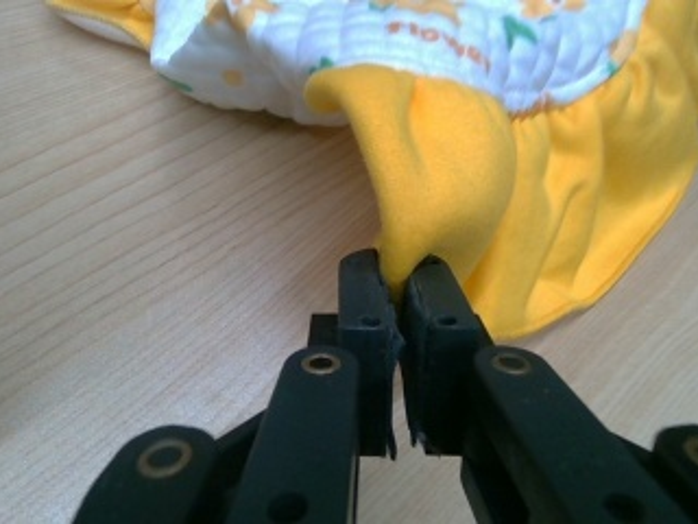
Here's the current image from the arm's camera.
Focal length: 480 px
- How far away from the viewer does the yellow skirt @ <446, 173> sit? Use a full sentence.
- From the viewpoint of this photo, the yellow skirt @ <446, 173> is 10.3 cm away.
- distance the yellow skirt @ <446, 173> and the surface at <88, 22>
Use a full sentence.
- Between the yellow skirt @ <446, 173> and the surface at <88, 22>, the distance is 17.6 cm.
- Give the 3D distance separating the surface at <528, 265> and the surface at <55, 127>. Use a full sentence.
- distance from the surface at <528, 265> to the surface at <55, 127> is roughly 17.9 cm
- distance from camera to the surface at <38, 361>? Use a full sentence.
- The surface at <38, 361> appears at a camera distance of 13.8 cm.
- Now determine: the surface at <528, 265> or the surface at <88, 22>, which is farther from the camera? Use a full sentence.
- Checking the surface at <528, 265> against the surface at <88, 22>, the farther from the camera turns out to be the surface at <88, 22>.
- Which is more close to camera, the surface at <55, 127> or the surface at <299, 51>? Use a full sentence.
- The surface at <55, 127> and the surface at <299, 51> differ in depth, and the closer of them is the surface at <299, 51>.
